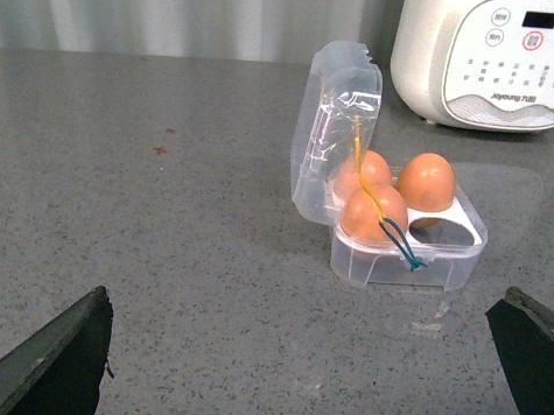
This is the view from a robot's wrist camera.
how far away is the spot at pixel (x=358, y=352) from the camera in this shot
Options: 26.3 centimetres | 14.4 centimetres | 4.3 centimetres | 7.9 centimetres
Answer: 26.3 centimetres
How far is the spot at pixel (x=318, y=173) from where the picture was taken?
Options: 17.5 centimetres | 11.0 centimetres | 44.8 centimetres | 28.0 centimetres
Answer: 28.0 centimetres
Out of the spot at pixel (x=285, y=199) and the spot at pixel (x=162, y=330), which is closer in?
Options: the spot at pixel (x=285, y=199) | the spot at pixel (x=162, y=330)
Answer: the spot at pixel (x=162, y=330)
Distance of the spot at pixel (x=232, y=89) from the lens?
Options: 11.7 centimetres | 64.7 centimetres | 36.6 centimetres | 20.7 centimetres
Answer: 64.7 centimetres
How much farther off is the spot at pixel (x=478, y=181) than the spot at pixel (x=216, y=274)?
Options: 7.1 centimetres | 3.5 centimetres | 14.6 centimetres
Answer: 14.6 centimetres
